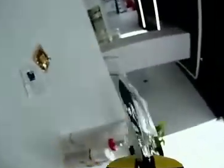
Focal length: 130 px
The depth at the spot at (152, 49) is 2.79 meters.
The spot at (94, 17) is at a depth of 4.22 meters.
The spot at (172, 151) sits 1.97 meters from the camera.
Measured from the camera, the spot at (143, 83) is 3.44 meters away.
Comparing the spot at (107, 116) and the spot at (180, 106), the smaller distance from the camera belongs to the spot at (107, 116).
Seen from the camera, the spot at (114, 53) lies at a depth of 2.87 meters.
